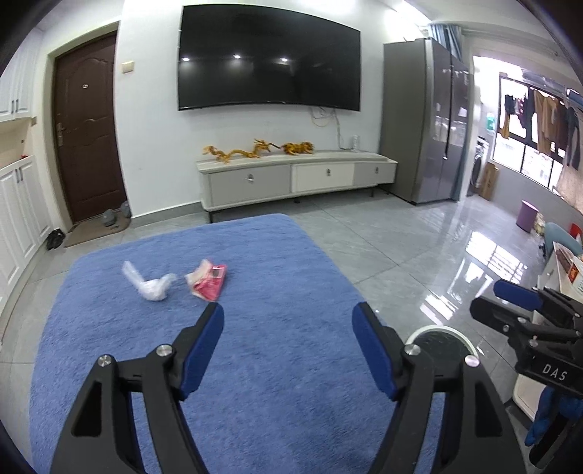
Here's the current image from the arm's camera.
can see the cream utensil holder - N
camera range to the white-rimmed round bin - 0.48 meters
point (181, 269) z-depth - 0.37 meters
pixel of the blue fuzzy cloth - (255, 365)
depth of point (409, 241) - 1.37 meters
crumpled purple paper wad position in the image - No crumpled purple paper wad visible
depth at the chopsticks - Not in view
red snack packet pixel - (208, 279)
